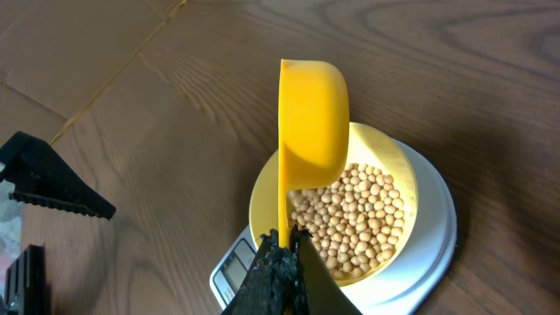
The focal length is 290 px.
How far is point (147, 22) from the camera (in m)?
0.768
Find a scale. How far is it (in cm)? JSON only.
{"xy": [391, 293], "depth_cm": 18.8}
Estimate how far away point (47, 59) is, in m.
0.682
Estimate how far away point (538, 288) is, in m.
0.179
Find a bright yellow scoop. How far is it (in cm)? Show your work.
Location: (313, 116)
Opposite edges: (278, 153), (346, 153)
Apparent size = 346 - 278 = 68 px
Actual size ≈ 2.6 cm
Distance = focal length * actual size / apparent size = 290 * 2.6 / 68 = 11.1 cm
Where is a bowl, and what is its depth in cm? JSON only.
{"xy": [374, 150], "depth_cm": 20.7}
